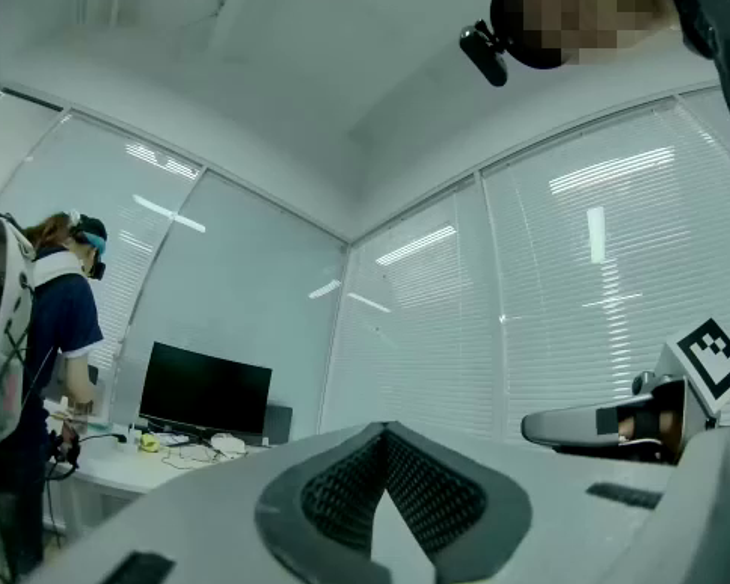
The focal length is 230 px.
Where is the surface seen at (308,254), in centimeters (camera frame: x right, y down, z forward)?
(-44.0, -29.7, 175.8)

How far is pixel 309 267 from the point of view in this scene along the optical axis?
1.74 m

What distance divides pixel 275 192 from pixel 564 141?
6.263 ft

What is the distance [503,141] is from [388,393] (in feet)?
5.40

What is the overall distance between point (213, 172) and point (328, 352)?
5.094ft

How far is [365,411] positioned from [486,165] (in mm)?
1578

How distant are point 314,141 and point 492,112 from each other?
1628mm

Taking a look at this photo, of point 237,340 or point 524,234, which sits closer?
point 524,234

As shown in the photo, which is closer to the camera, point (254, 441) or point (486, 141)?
point (254, 441)

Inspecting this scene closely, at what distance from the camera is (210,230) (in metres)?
1.32

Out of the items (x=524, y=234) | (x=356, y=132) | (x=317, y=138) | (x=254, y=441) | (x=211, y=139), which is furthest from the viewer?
(x=356, y=132)

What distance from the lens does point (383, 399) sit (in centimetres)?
111.2

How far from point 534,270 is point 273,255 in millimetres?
1548

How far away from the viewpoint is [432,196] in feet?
4.66

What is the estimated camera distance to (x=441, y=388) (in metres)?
0.90

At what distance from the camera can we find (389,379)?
1.14m

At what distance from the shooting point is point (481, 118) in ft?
4.51

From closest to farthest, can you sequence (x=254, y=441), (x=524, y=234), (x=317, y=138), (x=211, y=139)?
(x=524, y=234) → (x=254, y=441) → (x=211, y=139) → (x=317, y=138)

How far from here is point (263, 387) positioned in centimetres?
110.7

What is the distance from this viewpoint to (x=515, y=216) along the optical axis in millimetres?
934

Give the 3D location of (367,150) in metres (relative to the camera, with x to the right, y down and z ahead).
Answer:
(0.012, -1.763, 2.620)

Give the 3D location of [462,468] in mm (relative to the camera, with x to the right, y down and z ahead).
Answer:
(31, 58, 58)

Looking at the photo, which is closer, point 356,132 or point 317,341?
point 317,341
